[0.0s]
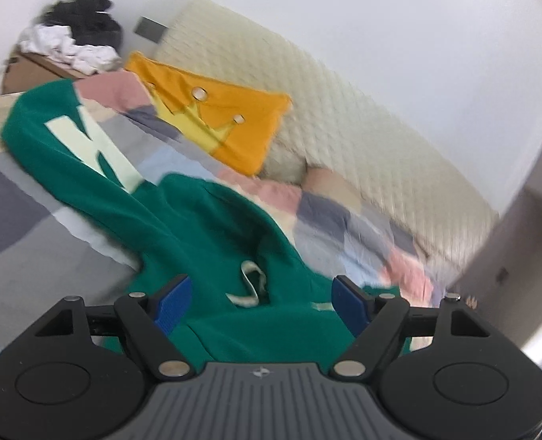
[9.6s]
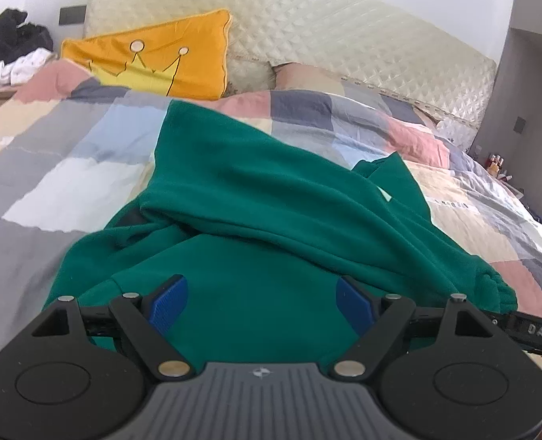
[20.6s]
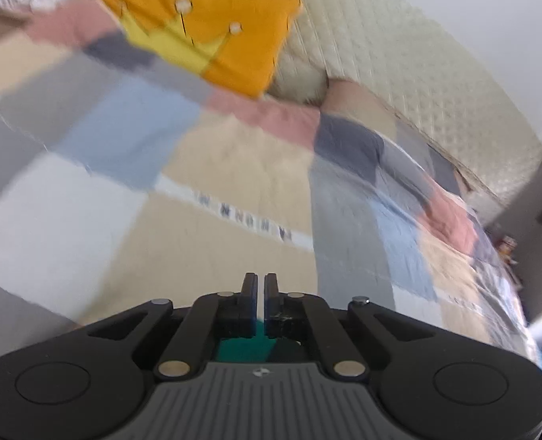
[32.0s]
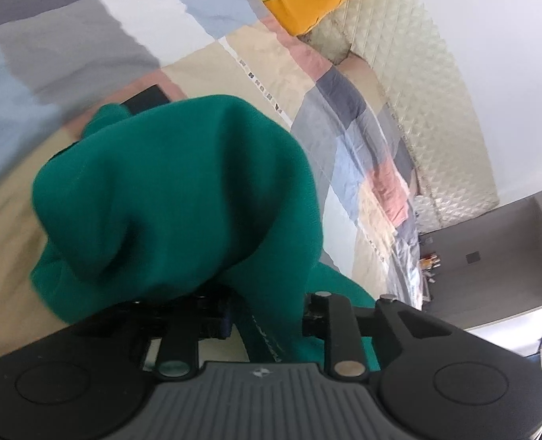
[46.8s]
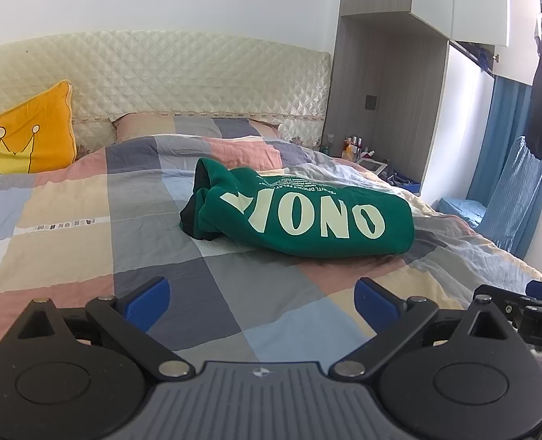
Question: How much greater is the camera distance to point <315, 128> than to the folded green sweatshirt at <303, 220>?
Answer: 908 millimeters.

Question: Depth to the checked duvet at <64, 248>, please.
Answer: 473 millimeters.

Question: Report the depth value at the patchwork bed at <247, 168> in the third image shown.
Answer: 492 millimeters.

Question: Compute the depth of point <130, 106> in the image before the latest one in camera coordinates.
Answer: 312 millimeters.

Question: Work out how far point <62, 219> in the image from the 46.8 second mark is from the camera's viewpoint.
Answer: 563 millimeters.

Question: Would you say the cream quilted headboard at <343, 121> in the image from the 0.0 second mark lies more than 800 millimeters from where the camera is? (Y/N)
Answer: Y.

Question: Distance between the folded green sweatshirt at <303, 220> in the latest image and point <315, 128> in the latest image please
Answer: 1035 millimeters.

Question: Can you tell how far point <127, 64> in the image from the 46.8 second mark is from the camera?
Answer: 971 millimeters.

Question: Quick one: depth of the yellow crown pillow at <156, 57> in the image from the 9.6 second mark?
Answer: 794 millimeters.

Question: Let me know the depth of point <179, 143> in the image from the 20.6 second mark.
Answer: 450 millimeters.

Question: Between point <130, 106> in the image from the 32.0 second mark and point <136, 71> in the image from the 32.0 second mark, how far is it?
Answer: 62 millimeters.

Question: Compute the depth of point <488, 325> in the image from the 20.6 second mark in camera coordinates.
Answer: 594 millimeters.

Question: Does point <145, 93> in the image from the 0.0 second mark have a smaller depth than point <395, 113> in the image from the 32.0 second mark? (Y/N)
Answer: Y.

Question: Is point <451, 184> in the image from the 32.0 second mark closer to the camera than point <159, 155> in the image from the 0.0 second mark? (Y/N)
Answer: N.

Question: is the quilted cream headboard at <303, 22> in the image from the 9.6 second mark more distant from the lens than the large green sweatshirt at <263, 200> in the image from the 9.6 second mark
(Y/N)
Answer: Y.

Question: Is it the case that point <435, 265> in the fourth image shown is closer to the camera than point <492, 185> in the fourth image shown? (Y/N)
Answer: N.

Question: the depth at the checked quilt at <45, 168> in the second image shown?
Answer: 388 millimeters.

